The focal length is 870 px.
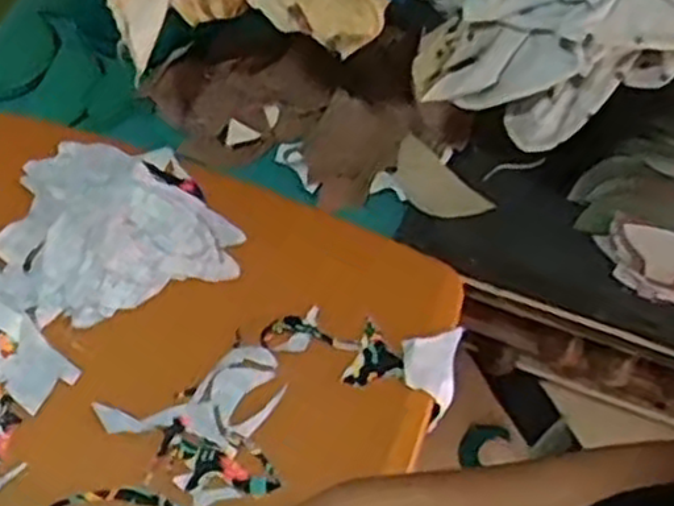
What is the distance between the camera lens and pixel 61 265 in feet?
2.297

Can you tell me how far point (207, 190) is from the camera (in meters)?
0.760

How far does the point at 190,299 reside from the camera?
0.712m

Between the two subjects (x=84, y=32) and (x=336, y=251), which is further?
(x=84, y=32)

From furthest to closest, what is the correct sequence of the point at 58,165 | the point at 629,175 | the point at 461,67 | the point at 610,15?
1. the point at 629,175
2. the point at 58,165
3. the point at 461,67
4. the point at 610,15

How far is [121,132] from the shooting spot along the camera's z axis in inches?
35.92

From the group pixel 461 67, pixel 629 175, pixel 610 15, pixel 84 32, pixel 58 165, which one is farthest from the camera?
pixel 84 32

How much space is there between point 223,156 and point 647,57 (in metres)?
0.417

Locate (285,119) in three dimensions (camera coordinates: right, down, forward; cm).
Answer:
(-5.7, -14.1, 92.3)

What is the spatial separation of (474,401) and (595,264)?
0.597 metres

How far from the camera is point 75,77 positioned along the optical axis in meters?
0.955

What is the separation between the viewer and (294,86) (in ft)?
3.065

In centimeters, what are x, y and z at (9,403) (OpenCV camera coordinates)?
(-25.3, 11.7, 64.9)

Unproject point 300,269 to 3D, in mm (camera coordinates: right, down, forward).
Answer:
(-33, 15, 742)

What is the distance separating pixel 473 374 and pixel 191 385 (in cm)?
80.3

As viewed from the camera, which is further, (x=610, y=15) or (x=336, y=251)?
(x=336, y=251)

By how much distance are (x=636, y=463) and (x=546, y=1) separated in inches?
13.07

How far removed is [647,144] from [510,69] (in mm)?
252

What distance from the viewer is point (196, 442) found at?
25.06 inches

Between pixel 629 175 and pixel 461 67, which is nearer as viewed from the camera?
pixel 461 67

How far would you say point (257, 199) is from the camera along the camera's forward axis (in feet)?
2.480

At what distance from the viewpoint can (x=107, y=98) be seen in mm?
921

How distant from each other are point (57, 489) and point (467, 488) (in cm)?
34.7
